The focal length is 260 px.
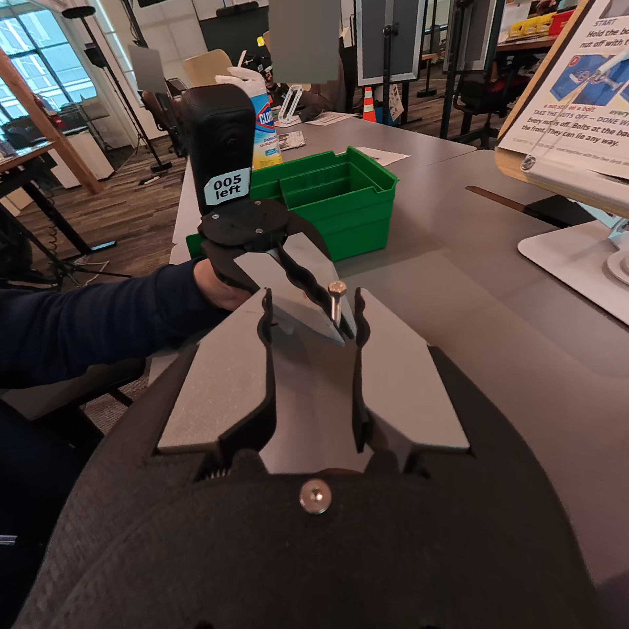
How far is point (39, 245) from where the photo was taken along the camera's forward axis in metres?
1.507

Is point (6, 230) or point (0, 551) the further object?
point (6, 230)

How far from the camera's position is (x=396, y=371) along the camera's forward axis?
83 millimetres

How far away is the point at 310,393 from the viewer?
25.9cm

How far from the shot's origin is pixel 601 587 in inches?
5.70

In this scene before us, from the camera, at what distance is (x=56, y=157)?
4.182 metres

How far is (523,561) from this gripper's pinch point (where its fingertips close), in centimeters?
12.8

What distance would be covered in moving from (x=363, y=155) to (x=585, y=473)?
0.458 meters

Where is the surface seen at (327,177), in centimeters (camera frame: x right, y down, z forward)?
(2.5, -26.2, 50.6)

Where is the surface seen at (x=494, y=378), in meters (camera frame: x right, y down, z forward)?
(0.162, 0.058, 0.237)

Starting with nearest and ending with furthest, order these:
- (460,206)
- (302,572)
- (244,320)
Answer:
1. (302,572)
2. (244,320)
3. (460,206)

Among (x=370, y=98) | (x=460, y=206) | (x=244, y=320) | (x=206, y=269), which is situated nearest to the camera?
(x=244, y=320)

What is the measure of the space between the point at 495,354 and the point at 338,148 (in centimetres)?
84.3

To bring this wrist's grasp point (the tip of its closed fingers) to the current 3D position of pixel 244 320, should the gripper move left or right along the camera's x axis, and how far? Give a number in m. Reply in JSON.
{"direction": "left", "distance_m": 0.028}

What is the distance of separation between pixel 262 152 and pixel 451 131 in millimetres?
3578

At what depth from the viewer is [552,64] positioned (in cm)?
26.2

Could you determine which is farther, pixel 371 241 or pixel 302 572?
pixel 371 241

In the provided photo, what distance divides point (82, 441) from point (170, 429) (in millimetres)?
583

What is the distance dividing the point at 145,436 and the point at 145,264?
8.528ft

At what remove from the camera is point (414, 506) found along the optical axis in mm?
48

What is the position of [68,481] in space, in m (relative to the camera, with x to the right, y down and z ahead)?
(-0.274, 0.186, 0.294)

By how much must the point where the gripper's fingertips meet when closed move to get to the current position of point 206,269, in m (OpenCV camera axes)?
(-0.112, -0.033, 0.122)

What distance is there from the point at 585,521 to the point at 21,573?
42.4 centimetres

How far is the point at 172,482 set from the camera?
0.055 metres

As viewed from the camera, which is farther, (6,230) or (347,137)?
(6,230)

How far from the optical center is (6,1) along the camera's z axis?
159.52 inches

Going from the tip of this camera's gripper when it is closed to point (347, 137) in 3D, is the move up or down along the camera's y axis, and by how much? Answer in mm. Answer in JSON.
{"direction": "up", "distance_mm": 618}
